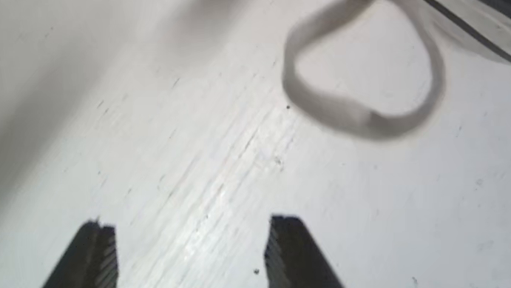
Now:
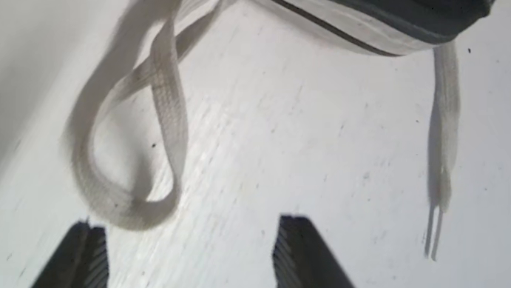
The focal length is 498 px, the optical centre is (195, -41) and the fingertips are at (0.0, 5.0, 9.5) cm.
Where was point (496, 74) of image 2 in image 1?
out of view
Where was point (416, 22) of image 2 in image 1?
out of view
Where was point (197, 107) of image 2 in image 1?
[329, 82]
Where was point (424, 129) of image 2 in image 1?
out of view
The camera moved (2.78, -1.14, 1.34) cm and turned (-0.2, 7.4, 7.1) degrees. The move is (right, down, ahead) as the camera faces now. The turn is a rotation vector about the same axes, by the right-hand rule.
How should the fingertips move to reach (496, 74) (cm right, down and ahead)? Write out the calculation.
Match in image 1: out of view, so can't triangulate
Estimated depth ≈ 25.6 cm
Right of the camera ≈ 15.5 cm
Down from the camera ≈ 5.5 cm
Offset = (right, down, depth) - fingertips = (15.5, 5.5, 25.6) - (0.0, 5.0, 9.5) = (15.5, 0.5, 16.1) cm
Would closing now pinch that exact spot? no
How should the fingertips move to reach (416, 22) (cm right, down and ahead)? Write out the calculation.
Match in image 1: out of view, so can't triangulate
Estimated depth ≈ 17.6 cm
Right of the camera = (x - centre x) · depth / focal length = (416 - 195) · 17.6 / 498 = 7.8 cm
Down from the camera = (y - centre y) · depth / focal length = (22 - (-41)) · 17.6 / 498 = 2.2 cm
Offset = (right, down, depth) - fingertips = (7.8, 2.2, 17.6) - (0.0, 5.0, 9.5) = (7.8, -2.8, 8.1) cm
Would closing now pinch that exact spot? no
